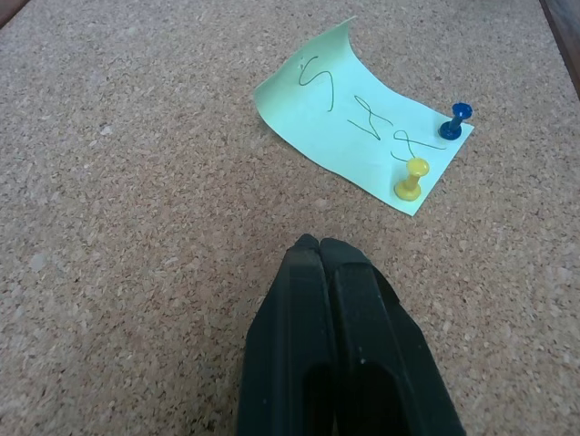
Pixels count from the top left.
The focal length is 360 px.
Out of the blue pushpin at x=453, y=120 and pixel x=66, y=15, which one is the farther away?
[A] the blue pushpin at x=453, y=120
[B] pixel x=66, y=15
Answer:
B
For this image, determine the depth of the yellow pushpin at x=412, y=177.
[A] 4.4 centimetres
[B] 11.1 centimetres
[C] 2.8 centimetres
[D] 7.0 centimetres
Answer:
B
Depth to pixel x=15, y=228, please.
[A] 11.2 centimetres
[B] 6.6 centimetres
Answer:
A
